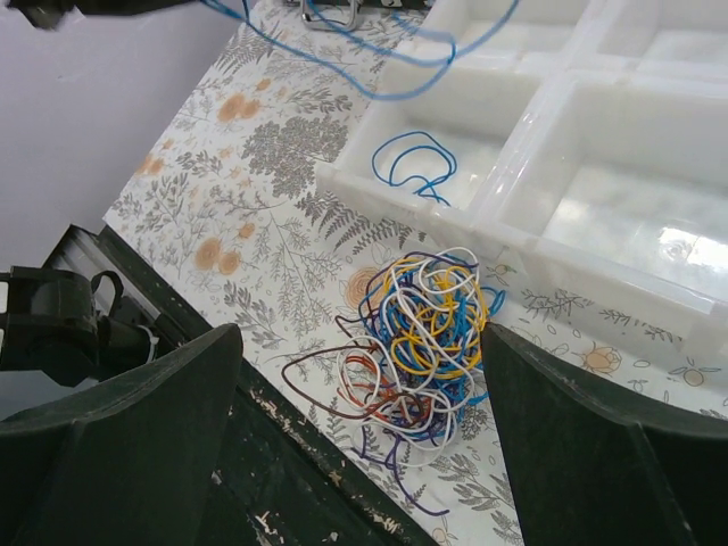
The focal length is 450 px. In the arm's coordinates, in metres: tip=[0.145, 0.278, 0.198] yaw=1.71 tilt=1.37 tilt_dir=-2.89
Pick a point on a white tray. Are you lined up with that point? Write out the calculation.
White tray: at (582, 124)
Going straight down, the gripper lands at: (497, 417)
Error right in the image ≈ 0.091 m
Error up in the image ≈ 0.167 m
Image right, in the arm's axes = (cos(yaw), sin(yaw)) = (cos(1.71), sin(1.71)) = (-0.139, 0.990)
Image up, in the arm's axes = (-sin(yaw), cos(yaw)) = (-0.990, -0.139)
Move = error right × image right + error up × image up = 0.091 × (-0.139, 0.990) + 0.167 × (-0.990, -0.139) = (-0.178, 0.067) m
Target = tip + move = (0.145, 0.278) + (-0.178, 0.067) = (-0.033, 0.345) m
Length of the move = √((-0.178)² + 0.067²) = 0.190 m
Lined up (within 0.02 m)? 0.190 ≥ 0.02, so no
